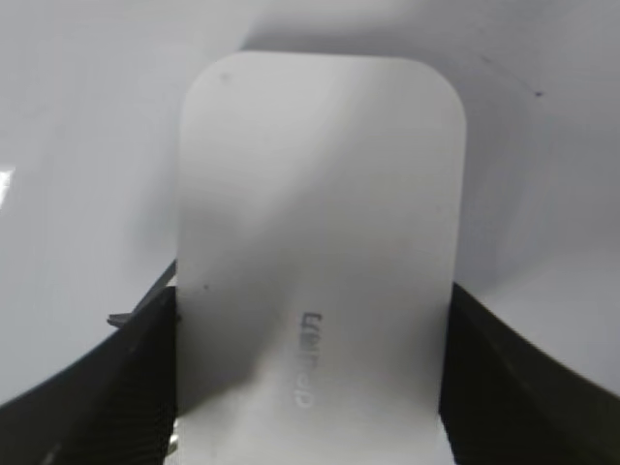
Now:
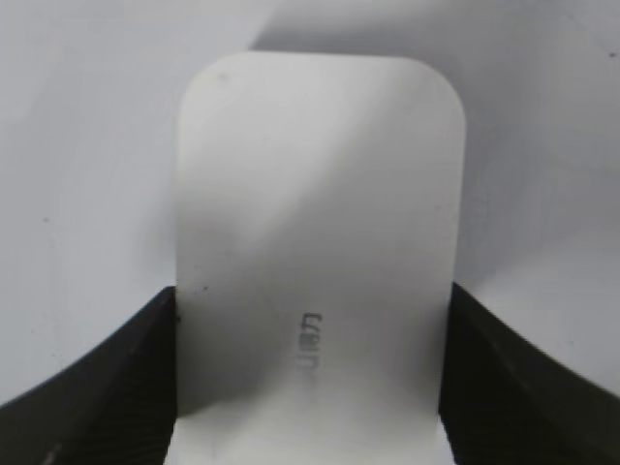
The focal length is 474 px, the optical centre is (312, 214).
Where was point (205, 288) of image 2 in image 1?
moved
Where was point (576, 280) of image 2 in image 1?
[546, 317]
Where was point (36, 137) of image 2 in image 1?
out of view
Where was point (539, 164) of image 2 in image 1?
[487, 202]
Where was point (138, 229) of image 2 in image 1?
[90, 312]
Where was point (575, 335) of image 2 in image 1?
hidden
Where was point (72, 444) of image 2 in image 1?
on the gripper
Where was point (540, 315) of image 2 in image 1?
hidden
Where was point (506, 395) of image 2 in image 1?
on the gripper
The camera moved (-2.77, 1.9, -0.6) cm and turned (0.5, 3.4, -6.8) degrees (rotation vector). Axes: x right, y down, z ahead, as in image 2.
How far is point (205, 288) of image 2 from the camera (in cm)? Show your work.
Match in image 1: it moved, so can't triangulate
Depth by eye ≈ 10.6 cm
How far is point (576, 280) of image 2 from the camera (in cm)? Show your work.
Match in image 1: (546, 317)
Lens distortion: small
Without the rotation = (546, 317) rotated by (-0.5, -3.4, 6.8) degrees = (499, 343)
Shift in x = 499 - 576 = -77 px
Pixels from centre = 499 - 312 = 187 px
Depth = (focal length · move right - pixels from centre · move ahead) / shift = (474 · (-2.77) - 187 · (-0.6)) / (-77) = (-1312.98 - (-112.2)) / (-77) = -1200.78 / (-77) = 15.6 cm
